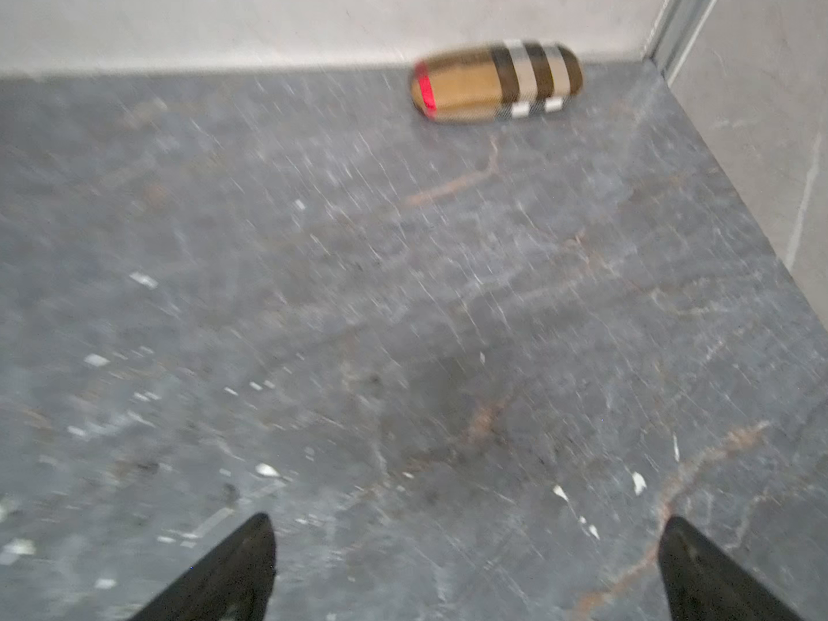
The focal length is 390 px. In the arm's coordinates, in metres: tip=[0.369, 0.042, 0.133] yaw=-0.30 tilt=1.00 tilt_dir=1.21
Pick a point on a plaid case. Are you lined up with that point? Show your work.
Plaid case: at (497, 81)
Going straight down, the gripper lands at: (444, 544)
Offset right in the picture ≈ 0.035 m
Offset up in the picture ≈ 0.328 m
Picture right, in the arm's axes = (cos(yaw), sin(yaw)) = (cos(-0.30), sin(-0.30)) = (0.955, -0.296)
Picture up, in the arm's axes = (-sin(yaw), cos(yaw)) = (0.296, 0.955)
Move = offset right · picture right + offset up · picture up = 0.035 · (0.955, -0.296) + 0.328 · (0.296, 0.955) = (0.131, 0.303) m
Goal = tip + move = (0.369, 0.042) + (0.131, 0.303) = (0.500, 0.345) m
Length of the move = √(0.131² + 0.303²) = 0.330 m
Lined up (within 0.02 m)? 0.330 ≥ 0.02, so no
